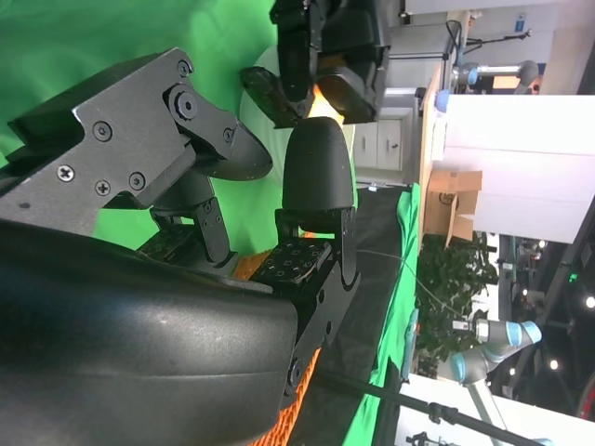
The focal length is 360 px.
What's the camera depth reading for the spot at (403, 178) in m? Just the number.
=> 2.23
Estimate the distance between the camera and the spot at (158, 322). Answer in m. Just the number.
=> 0.08
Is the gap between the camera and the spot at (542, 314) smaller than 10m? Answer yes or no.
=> yes
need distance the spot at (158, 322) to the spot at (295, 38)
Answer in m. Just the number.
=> 0.21
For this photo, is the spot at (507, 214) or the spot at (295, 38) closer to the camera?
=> spot at (295, 38)
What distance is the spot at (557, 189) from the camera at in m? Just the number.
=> 2.21
